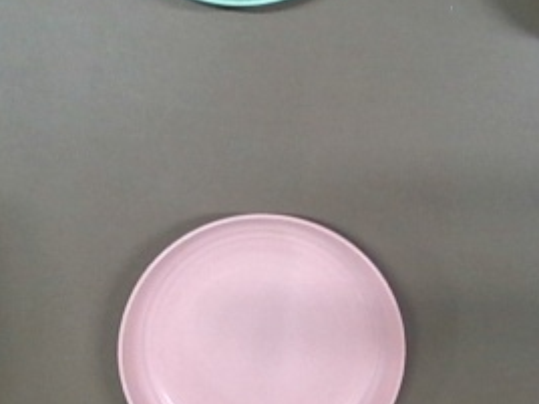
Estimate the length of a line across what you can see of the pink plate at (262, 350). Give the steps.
Actual span ≈ 20.1 cm
Edge pixels: (117, 351), (405, 351)
Apparent span = 405 − 117 = 288 px
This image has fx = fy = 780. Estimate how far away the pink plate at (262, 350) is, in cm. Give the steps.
Depth = focal length × actual span / apparent span = 780 × 20.1 / 288 = 54.4 cm
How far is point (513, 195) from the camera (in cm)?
55.0
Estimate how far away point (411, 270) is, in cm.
55.8
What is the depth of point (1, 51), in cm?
52.2
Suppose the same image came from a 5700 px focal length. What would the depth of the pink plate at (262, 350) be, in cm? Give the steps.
Depth = focal length × actual span / apparent span = 5700 × 20.1 / 288 = 397.8 cm
